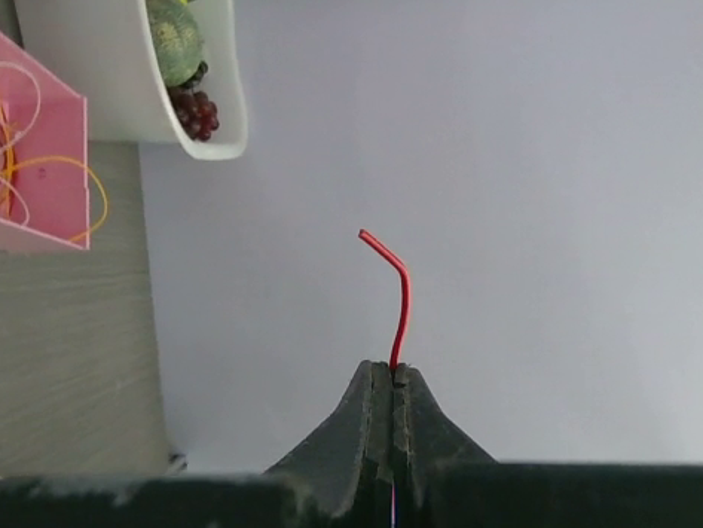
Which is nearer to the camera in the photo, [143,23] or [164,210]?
[143,23]

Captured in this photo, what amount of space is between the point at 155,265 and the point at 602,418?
74.4 cm

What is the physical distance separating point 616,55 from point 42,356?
0.875 meters

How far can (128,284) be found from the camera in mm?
811

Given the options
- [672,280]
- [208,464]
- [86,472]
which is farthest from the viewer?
[208,464]

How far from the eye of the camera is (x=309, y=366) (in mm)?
926

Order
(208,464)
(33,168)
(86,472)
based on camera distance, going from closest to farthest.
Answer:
(33,168), (86,472), (208,464)

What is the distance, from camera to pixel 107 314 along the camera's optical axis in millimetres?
748

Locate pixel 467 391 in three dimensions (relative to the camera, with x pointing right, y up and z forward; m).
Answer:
(0.184, -0.203, 0.906)

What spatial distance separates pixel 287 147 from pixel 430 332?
14.23 inches

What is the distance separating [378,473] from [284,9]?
37.26 inches

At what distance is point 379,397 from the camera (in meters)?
0.111

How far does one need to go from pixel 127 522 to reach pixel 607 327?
37.47 inches

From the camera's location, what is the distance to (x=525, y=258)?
0.895 m

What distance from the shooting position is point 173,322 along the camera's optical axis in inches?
36.69

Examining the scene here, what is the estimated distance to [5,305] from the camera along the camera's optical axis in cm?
56.1

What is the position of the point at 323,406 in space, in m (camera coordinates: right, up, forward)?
(-0.044, -0.228, 0.926)

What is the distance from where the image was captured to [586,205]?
887 mm

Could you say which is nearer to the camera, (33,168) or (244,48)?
(33,168)

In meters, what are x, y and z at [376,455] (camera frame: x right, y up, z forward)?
(0.004, -0.028, 0.084)

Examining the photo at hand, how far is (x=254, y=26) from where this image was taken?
36.48 inches

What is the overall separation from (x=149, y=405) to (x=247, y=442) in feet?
0.573

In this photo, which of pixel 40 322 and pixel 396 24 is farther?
pixel 396 24
